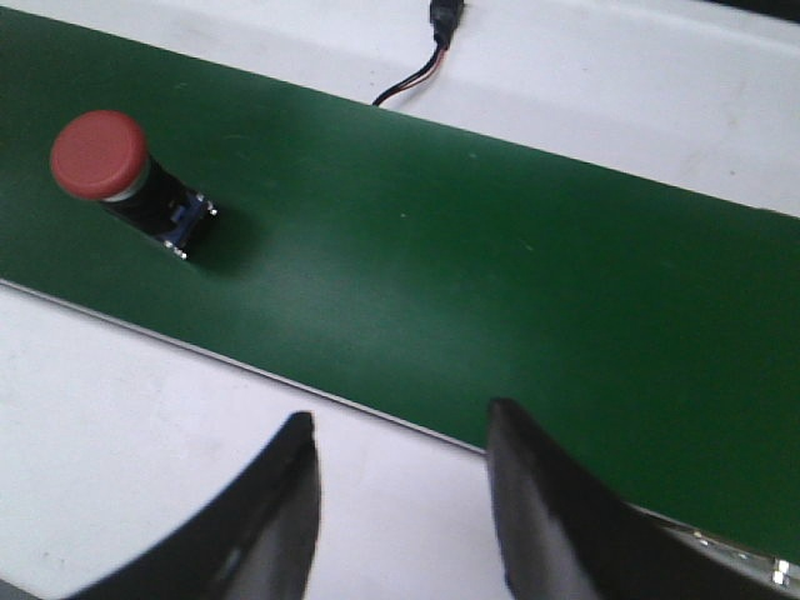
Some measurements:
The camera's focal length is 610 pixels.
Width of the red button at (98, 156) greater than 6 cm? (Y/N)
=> N.
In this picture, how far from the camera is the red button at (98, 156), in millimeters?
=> About 243 mm from the camera.
